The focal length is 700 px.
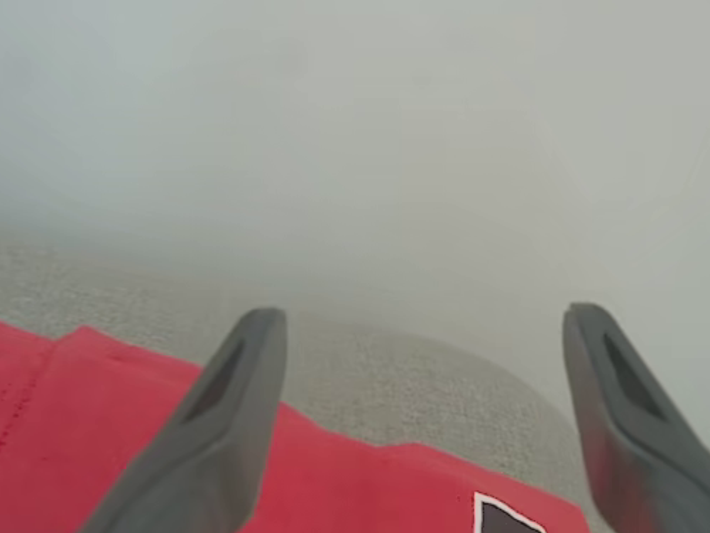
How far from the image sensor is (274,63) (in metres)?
0.359

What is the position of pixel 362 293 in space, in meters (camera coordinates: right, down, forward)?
(0.006, 0.017, 0.445)

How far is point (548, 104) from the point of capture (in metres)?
0.370

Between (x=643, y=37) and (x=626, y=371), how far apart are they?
31.4 cm

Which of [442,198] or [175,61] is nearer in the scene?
[175,61]

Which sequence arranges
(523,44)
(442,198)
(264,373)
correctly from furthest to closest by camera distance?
(442,198), (523,44), (264,373)

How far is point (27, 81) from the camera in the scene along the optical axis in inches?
14.43

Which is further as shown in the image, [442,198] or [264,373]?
[442,198]

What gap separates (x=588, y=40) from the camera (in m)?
0.350

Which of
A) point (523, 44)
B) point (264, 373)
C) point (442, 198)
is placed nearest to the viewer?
point (264, 373)

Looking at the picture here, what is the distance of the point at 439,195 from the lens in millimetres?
404

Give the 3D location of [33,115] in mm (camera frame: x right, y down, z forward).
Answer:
(-160, -76, 376)

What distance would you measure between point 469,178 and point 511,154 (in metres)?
0.028

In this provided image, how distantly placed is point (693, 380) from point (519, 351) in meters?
0.145

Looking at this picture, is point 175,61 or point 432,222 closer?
point 175,61

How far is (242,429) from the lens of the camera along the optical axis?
3.63 inches

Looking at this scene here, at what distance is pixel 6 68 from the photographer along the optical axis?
0.362m

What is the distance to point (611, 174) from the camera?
39.4cm

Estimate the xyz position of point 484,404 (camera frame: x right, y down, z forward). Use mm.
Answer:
(68, 71, 352)

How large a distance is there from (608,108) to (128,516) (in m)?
0.356

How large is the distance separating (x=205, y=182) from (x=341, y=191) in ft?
0.244

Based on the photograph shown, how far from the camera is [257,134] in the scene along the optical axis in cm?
38.2

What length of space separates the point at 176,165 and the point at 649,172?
268 millimetres
